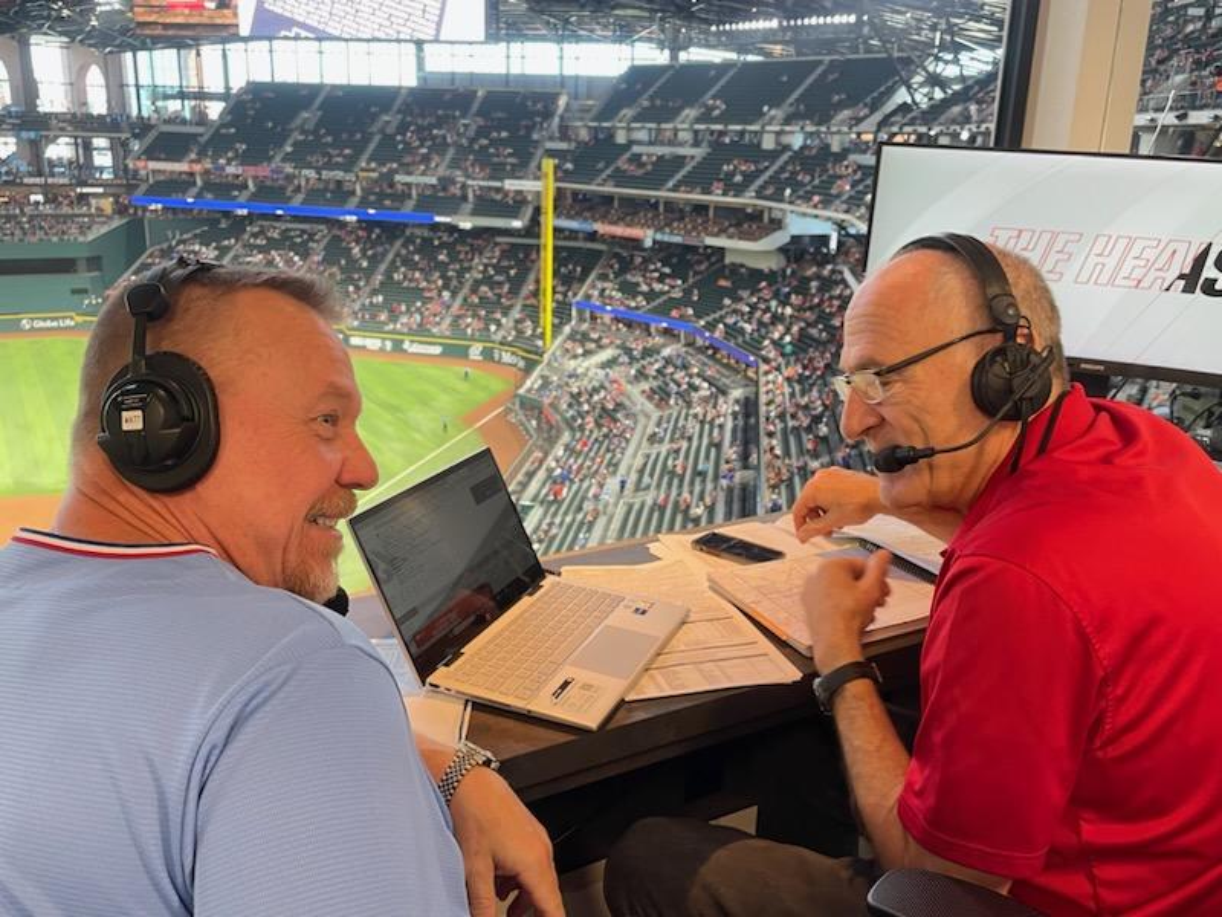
How much does the open laptop at (501, 602) measure along its longest side in feet? Round it.
Best guess, 1 foot.
What's the camera's distance to the laptop keyboard in feet? Round it.
About 5 feet from the camera.
